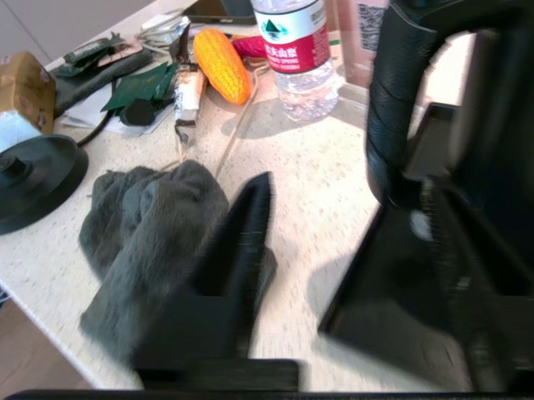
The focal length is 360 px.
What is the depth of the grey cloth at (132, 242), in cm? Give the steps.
True span ≈ 14.7 cm
Edges: (80, 328), (183, 161)
Span in the image = √((183 − 80)² + (328 − 161)²) = 196 px
Depth = focal length × true span / span in the image = 360 × 14.7 / 196 = 27.0 cm
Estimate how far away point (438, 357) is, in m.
0.219
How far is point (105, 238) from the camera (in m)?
0.320
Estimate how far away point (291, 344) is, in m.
0.246
